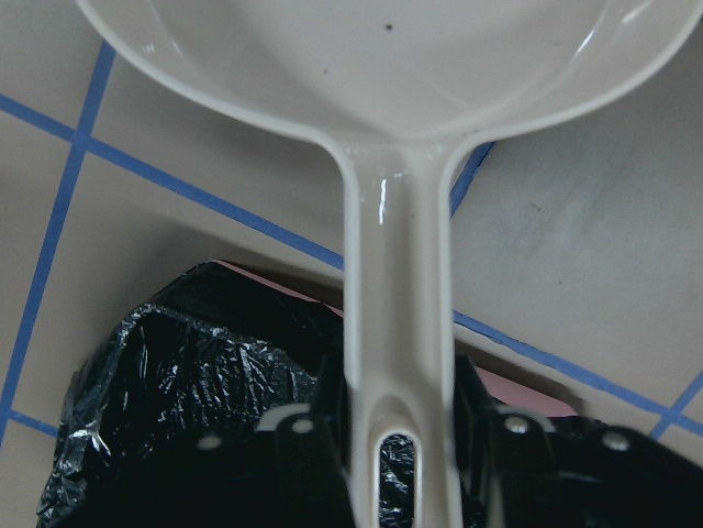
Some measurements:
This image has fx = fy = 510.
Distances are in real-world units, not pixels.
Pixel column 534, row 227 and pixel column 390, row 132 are 23 cm apart.
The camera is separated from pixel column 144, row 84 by 33 cm.
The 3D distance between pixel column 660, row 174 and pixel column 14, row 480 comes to 54 cm.
